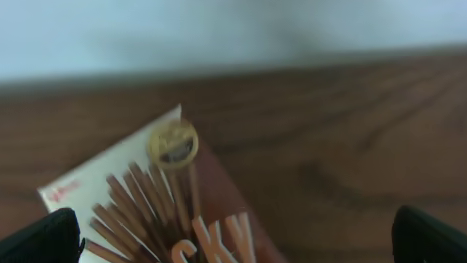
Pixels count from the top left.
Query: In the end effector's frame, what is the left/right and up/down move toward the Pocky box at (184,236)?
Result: 20mm to the left / 35mm down.
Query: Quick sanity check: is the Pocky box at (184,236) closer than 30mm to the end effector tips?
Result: No.
